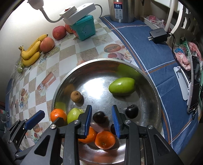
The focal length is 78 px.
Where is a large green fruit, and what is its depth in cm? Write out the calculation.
Location: (121, 86)
Edges: (108, 86), (135, 86)
Size in pixels = 135 − 108 = 27 px
Real size ≈ 5.4 cm
Depth = focal length × real size ÷ size in pixels = 78 × 5.4 ÷ 27 = 15.6 cm
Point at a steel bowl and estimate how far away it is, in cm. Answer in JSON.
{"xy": [151, 91], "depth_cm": 13.5}
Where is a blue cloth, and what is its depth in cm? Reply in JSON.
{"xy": [139, 44], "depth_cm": 21.0}
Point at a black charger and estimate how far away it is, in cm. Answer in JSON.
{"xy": [158, 34], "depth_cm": 17.1}
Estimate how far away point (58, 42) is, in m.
0.29
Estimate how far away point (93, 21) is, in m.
0.20
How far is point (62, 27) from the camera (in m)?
0.26
